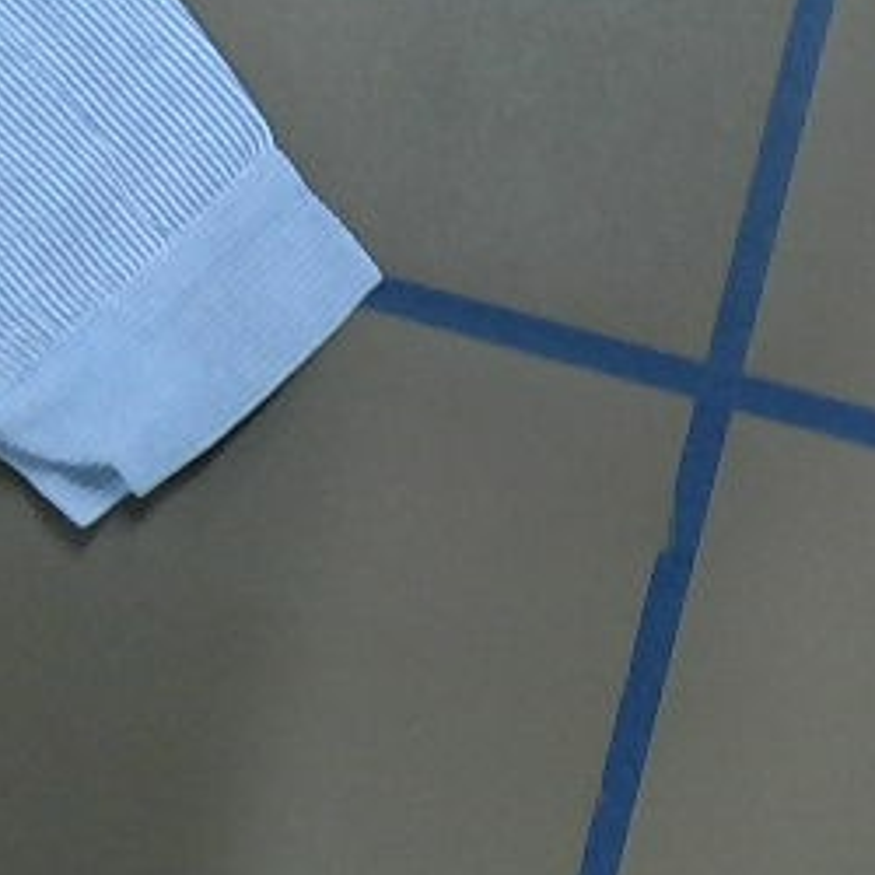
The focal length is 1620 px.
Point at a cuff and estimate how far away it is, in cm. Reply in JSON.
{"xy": [260, 281], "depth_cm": 41.4}
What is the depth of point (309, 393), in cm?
41.5
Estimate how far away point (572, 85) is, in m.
0.426
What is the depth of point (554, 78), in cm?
42.6
